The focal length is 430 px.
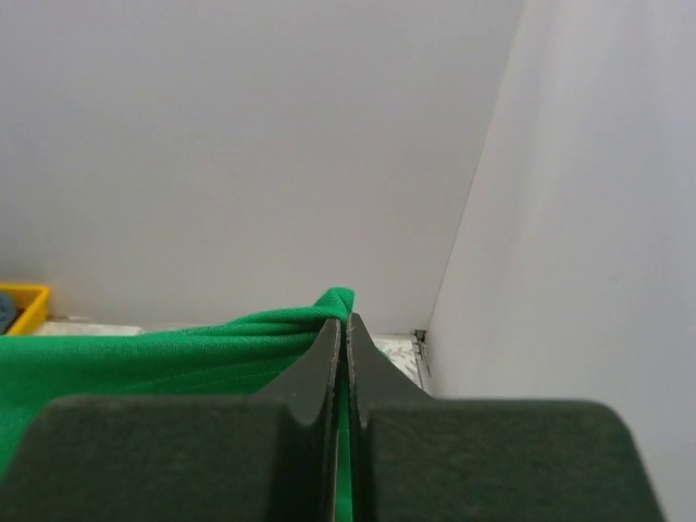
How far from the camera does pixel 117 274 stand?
876 mm

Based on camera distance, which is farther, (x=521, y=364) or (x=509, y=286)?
(x=509, y=286)

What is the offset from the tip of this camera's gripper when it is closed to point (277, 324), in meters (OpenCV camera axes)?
(-0.023, 0.001, 0.001)

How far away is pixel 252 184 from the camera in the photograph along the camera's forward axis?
77.7cm

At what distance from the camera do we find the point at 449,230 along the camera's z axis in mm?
847

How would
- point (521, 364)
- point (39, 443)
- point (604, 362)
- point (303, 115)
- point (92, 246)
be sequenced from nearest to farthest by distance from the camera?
point (39, 443) → point (604, 362) → point (521, 364) → point (303, 115) → point (92, 246)

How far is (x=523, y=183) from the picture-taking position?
602mm

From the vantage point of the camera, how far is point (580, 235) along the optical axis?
469 mm

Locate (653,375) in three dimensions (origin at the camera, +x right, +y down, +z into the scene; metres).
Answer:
(0.259, 0.093, 0.360)

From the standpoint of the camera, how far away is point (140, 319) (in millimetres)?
944

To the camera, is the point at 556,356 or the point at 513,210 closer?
the point at 556,356

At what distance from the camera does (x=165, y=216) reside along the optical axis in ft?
2.645

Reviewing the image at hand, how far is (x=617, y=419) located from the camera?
3.4cm

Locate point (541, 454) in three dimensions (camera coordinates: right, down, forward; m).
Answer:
(0.014, 0.014, 0.031)

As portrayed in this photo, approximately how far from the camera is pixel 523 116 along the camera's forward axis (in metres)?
0.614

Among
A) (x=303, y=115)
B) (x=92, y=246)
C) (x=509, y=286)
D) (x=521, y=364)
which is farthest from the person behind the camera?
(x=92, y=246)

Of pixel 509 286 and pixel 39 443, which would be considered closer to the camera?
pixel 39 443

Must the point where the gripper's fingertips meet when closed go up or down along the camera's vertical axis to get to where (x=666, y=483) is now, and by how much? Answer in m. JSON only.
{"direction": "down", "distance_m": 0.156}

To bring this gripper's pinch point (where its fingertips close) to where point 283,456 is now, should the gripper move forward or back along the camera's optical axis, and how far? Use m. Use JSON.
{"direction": "back", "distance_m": 0.110}

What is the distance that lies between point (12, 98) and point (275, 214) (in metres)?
0.456

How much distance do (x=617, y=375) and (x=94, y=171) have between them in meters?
0.833

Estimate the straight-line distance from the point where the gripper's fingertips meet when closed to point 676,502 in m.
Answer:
0.357

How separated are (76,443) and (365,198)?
2.571 feet

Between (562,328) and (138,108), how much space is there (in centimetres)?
70.8

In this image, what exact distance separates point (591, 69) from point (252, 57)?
0.471 m

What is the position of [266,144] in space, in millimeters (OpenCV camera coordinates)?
(-141, -210, 736)

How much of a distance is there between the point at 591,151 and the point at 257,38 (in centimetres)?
49.6
